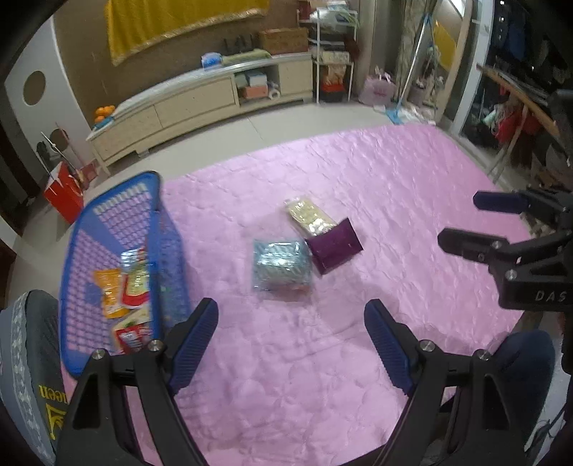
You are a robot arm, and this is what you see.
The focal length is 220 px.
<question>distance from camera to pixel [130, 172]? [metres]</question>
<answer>1.171</answer>
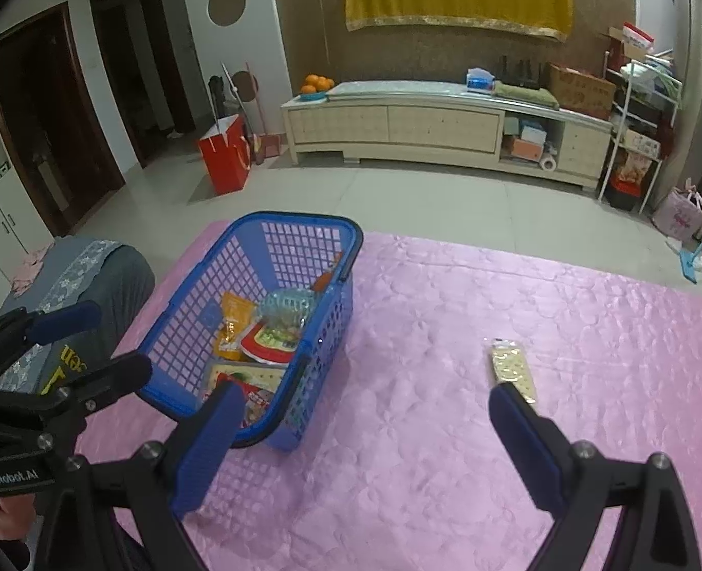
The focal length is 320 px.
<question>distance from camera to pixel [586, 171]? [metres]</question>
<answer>1.201</answer>
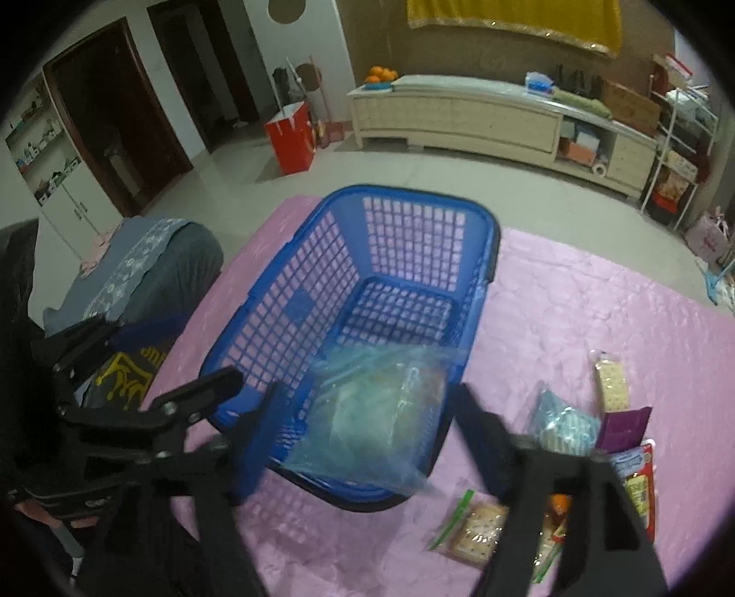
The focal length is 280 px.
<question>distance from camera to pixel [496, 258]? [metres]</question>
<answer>0.201</answer>
